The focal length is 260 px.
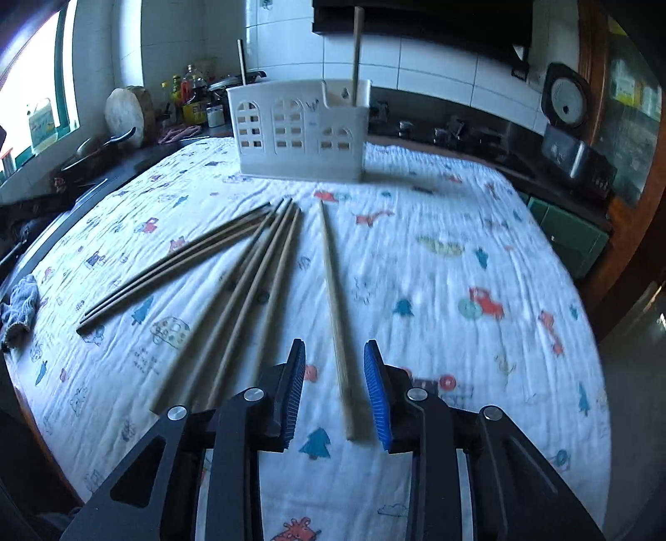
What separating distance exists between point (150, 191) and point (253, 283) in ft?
1.126

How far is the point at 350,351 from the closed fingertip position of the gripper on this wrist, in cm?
3.1

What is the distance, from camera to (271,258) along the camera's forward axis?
0.213 m

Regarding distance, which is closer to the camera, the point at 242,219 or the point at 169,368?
the point at 169,368

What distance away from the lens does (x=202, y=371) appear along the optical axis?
0.142 metres

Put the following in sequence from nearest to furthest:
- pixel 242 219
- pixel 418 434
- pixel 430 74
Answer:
1. pixel 418 434
2. pixel 242 219
3. pixel 430 74

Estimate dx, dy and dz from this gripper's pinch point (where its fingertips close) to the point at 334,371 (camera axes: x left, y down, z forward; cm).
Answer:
(0.0, 1.7, 2.0)

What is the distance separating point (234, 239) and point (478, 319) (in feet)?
0.746

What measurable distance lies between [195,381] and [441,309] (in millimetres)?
179

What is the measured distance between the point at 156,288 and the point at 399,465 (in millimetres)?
230

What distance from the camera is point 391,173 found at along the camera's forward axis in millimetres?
363

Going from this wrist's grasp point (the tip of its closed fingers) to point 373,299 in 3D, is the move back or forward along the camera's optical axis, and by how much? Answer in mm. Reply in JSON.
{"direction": "forward", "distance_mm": 59}

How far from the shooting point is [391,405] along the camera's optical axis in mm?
73

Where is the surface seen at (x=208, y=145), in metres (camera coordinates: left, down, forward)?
(0.307, -0.343, 0.517)

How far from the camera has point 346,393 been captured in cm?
13.8

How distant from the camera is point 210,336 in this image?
161mm

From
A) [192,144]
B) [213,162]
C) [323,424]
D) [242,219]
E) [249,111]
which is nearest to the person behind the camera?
[323,424]

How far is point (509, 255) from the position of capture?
9.16 inches

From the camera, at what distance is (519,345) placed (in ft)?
0.513

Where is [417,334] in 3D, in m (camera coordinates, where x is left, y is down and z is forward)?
(-0.059, 0.035, 0.167)

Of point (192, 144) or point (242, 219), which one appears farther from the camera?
point (192, 144)

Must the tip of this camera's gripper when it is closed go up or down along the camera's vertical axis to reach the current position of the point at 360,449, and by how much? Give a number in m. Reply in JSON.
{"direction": "down", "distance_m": 0.052}

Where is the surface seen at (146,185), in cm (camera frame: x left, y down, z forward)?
(35.6, -18.8, 37.2)

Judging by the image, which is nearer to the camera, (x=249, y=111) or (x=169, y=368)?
(x=169, y=368)

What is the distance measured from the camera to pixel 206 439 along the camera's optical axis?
0.205 ft

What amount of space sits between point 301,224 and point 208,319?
13.2 cm

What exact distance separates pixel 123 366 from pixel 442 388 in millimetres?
224
